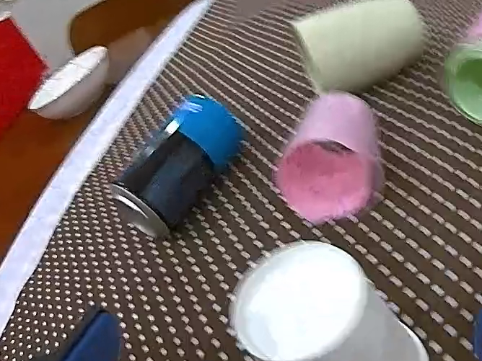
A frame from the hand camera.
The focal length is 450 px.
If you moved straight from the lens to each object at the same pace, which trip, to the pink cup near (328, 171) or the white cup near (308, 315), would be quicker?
the white cup
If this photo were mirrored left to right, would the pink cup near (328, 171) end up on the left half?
yes
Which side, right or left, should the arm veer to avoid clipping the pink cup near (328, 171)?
left
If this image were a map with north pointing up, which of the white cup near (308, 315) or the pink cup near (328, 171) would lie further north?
the pink cup
